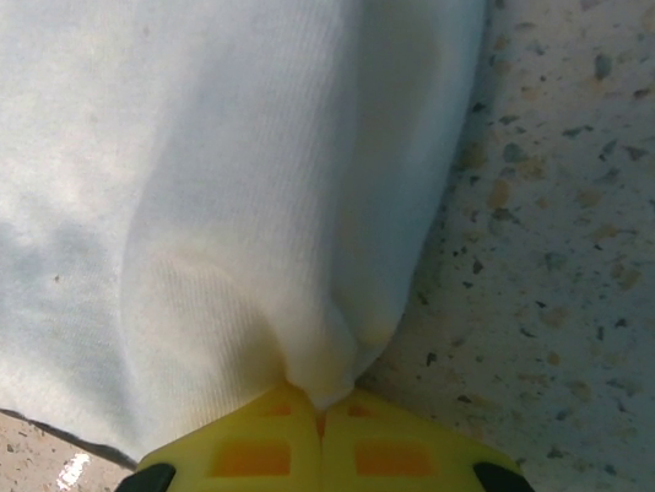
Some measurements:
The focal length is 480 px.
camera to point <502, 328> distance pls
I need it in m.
I'd say 0.079 meters.
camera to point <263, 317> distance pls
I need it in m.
I'd say 0.080 meters.
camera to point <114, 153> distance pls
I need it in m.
I'd say 0.098 meters.
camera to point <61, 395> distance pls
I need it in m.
I'd say 0.113 meters.
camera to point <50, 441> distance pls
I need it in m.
I'd say 0.135 meters.
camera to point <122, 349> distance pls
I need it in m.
I'd say 0.106 meters.
